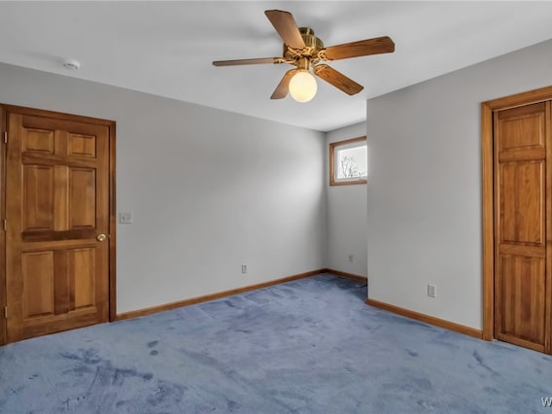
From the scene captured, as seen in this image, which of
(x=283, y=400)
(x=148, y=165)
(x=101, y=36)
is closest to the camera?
(x=283, y=400)

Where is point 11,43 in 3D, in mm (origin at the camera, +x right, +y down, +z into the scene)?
(-2068, -1282, 2493)

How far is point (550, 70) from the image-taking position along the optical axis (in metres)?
2.32

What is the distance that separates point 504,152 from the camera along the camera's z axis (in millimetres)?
2659

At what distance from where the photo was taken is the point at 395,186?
3451 mm

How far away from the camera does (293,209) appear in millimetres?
4961

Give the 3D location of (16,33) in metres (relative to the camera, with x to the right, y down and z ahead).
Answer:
(-1.92, -1.28, 2.35)

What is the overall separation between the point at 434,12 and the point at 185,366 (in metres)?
3.12

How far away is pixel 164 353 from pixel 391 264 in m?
2.49

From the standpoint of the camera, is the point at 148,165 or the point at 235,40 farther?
the point at 148,165

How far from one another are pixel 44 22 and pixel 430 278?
3908 millimetres

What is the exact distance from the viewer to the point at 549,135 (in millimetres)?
2393

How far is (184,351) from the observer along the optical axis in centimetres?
265

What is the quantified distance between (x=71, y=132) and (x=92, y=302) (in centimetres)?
174

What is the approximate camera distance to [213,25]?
2.20 m

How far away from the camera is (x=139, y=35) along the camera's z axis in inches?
91.8

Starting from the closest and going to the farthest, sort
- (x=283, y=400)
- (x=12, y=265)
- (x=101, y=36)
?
(x=283, y=400)
(x=101, y=36)
(x=12, y=265)

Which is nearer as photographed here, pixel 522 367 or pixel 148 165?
pixel 522 367

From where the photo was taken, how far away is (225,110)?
417cm

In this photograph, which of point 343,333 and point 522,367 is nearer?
point 522,367

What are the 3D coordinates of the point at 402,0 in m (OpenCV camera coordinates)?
(0.80, -1.30, 1.89)

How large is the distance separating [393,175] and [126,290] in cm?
324

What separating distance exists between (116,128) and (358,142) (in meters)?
3.39
